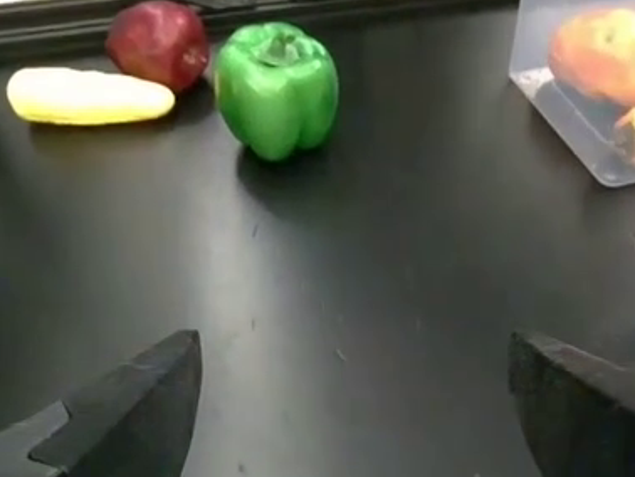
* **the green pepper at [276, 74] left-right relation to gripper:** Left
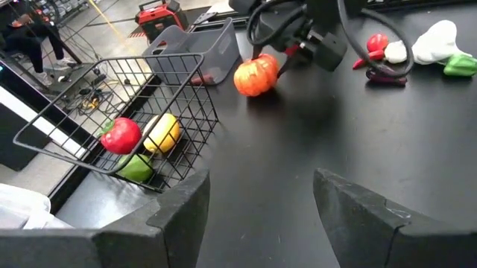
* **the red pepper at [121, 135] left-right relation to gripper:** Left
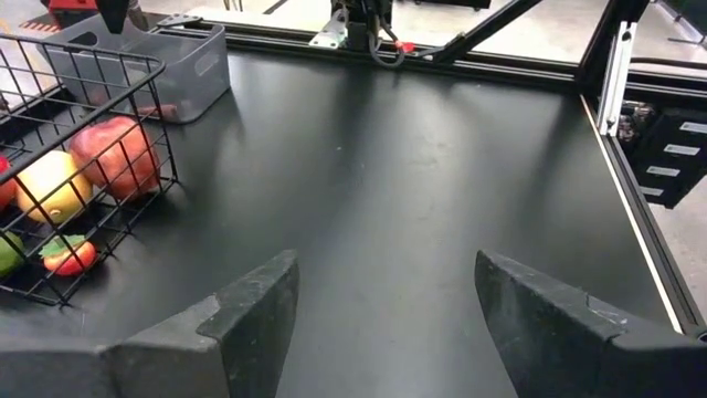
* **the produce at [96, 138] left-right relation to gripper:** Left
